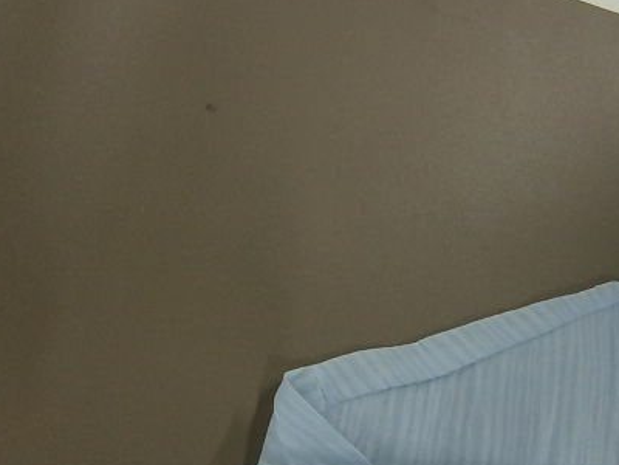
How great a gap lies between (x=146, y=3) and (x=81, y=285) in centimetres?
11.9

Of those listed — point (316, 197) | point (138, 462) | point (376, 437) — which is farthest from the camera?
point (316, 197)

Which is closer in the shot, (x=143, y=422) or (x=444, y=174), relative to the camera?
(x=143, y=422)

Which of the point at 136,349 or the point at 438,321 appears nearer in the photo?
the point at 136,349

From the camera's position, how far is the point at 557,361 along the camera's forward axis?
0.286 metres

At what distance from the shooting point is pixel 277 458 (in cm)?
25.0

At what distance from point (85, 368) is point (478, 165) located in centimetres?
17.7

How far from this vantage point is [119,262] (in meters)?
0.260

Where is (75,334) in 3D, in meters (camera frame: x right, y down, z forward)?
(-0.080, 0.035, 0.249)

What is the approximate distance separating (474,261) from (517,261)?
0.020m

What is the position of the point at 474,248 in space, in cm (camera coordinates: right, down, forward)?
(6.8, 0.7, 29.4)

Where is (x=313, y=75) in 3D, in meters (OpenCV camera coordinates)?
(0.002, -0.066, 0.302)

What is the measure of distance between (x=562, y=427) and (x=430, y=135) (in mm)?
129

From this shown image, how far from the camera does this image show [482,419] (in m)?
0.272

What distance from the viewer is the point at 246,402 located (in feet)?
0.837

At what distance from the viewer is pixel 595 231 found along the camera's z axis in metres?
0.310

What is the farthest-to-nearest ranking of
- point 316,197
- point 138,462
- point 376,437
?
1. point 316,197
2. point 376,437
3. point 138,462

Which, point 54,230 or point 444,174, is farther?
point 444,174

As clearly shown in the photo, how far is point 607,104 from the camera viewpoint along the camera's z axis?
332 millimetres

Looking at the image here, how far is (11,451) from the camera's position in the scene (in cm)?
23.3

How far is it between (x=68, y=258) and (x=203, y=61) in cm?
9.5

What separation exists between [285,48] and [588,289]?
163 mm

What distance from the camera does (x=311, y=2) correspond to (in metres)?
0.312
